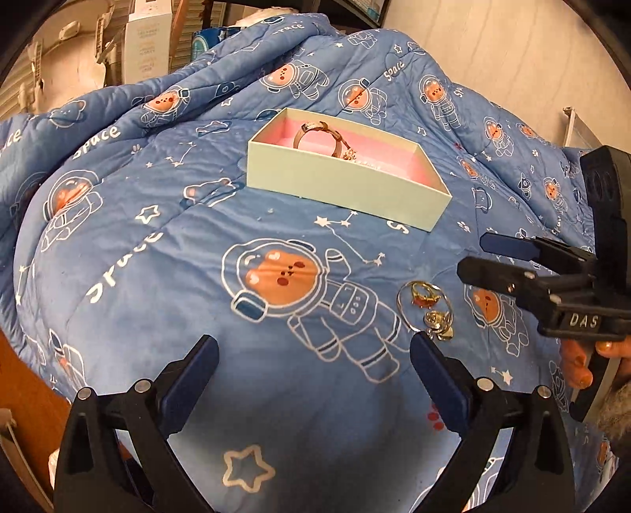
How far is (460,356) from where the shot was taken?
14.7cm

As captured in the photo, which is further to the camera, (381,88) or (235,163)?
(381,88)

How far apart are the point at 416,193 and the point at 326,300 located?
0.137 meters

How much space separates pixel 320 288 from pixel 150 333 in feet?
0.360

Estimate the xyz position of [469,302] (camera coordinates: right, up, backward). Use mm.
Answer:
(142, -33, -187)

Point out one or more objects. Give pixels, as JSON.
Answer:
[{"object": "rings", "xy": [426, 300]}]

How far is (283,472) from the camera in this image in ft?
0.266

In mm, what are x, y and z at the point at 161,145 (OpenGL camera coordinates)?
(-195, 153, -234)

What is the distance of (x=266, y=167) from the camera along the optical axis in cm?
20.5

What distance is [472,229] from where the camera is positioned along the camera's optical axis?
0.274 m

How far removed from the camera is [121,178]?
0.589 feet

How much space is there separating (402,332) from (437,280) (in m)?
0.072

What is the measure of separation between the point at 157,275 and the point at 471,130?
627 millimetres

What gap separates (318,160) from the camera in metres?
0.195

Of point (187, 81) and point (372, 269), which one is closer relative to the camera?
point (372, 269)

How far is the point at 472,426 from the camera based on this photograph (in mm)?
46

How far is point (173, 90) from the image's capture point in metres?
0.243

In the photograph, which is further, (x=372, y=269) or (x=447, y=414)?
(x=372, y=269)
